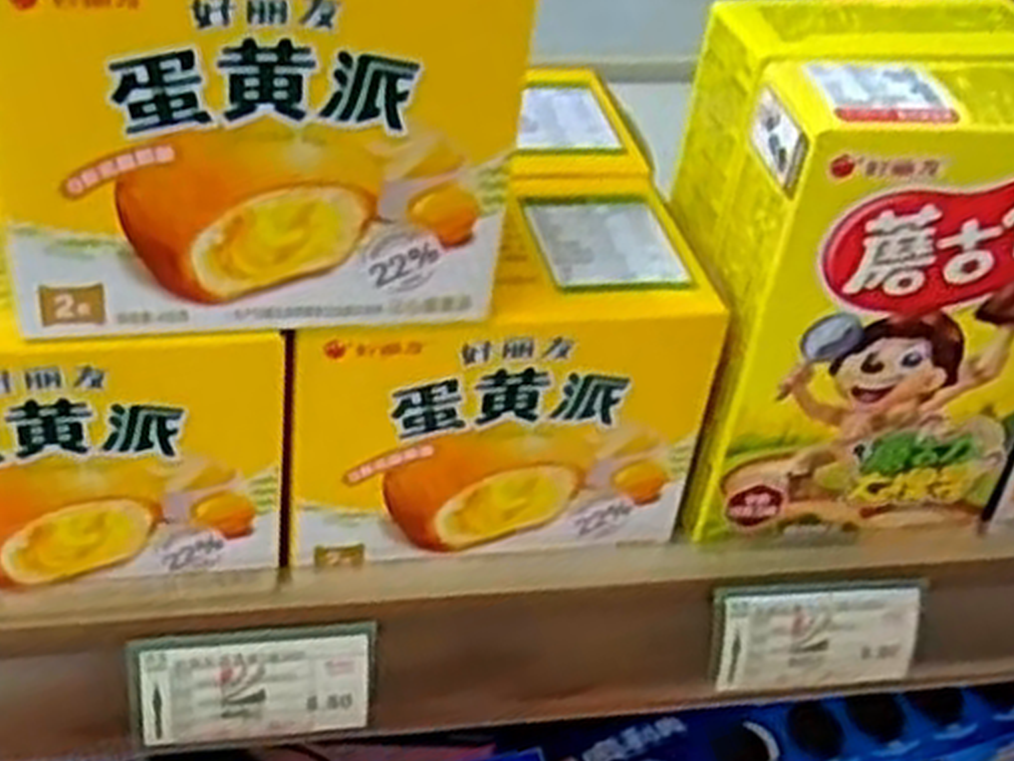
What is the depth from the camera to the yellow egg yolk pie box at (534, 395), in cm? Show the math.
Edge pixels: (291, 360), (721, 360)
Actual span across the view ≈ 11.5 cm
Span in pixels = 721 − 291 = 430 px
Focal length ≈ 1330 px
Distance from the camera = focal length × actual span ÷ span in pixels = 1330 × 11.5 ÷ 430 = 35.6 cm
